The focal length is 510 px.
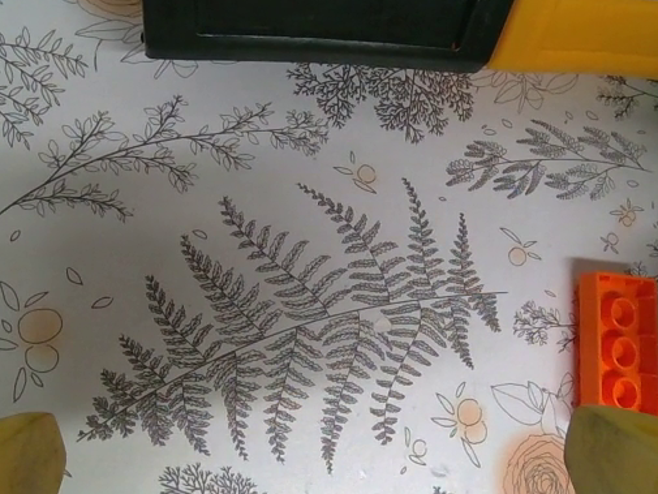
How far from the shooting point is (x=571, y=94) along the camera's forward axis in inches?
9.36

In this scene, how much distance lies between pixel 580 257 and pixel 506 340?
0.054 meters

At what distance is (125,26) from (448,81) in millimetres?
130

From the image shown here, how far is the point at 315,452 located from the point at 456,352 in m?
0.066

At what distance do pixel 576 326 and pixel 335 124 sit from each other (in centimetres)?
13.2

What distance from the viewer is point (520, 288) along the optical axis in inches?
8.39

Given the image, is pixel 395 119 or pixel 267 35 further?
pixel 395 119

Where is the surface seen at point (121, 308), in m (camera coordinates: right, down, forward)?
(-0.068, 0.020, 0.163)

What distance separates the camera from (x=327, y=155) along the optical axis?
7.66 inches

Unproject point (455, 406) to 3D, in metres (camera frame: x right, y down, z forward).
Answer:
(0.048, 0.061, 0.196)

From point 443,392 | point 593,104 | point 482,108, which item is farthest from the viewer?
point 593,104

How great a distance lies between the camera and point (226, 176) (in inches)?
7.11

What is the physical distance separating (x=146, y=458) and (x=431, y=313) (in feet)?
0.374

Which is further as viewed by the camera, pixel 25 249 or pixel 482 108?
pixel 482 108

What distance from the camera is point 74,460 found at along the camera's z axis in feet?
0.499

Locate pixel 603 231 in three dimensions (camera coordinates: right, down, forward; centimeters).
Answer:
(12.3, -0.7, 23.2)

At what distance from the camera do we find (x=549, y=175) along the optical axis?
8.93 inches

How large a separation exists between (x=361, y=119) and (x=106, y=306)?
11.7 centimetres

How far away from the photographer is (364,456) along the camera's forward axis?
0.596 ft

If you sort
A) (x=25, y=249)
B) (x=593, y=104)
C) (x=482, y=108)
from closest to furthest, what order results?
(x=25, y=249)
(x=482, y=108)
(x=593, y=104)

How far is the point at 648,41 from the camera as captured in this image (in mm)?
203

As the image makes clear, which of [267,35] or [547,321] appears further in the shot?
[547,321]

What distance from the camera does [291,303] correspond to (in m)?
0.182
